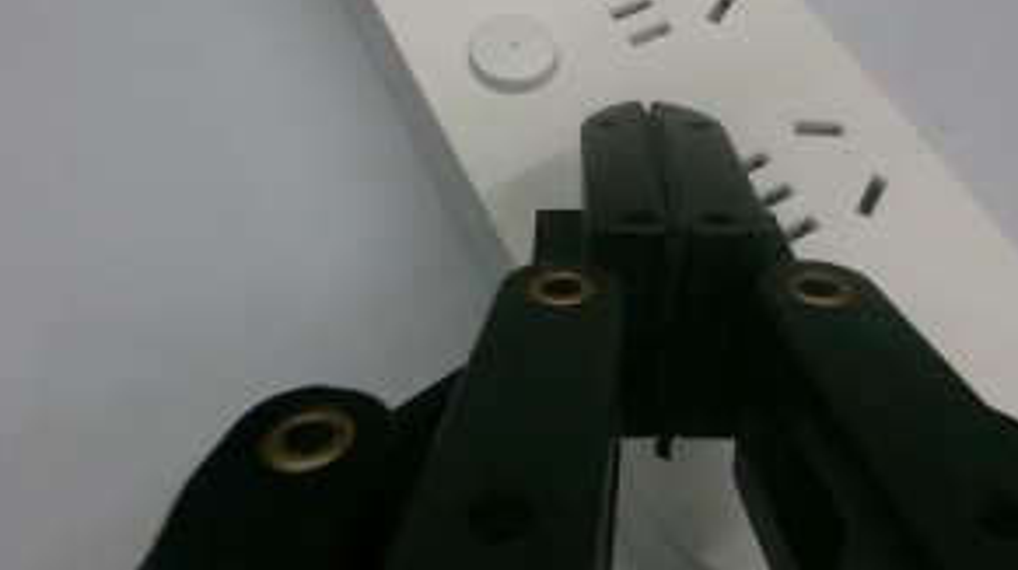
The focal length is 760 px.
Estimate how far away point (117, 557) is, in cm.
11.7
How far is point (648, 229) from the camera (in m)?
0.081
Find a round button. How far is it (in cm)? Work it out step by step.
Location: (515, 47)
Endpoints: (470, 54), (557, 54)
Size in pixels = 557 - 470 = 87 px
Real size ≈ 1.4 cm
Depth = focal length × real size / size in pixels = 760 × 1.4 / 87 = 12.2 cm
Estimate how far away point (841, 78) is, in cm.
12.6
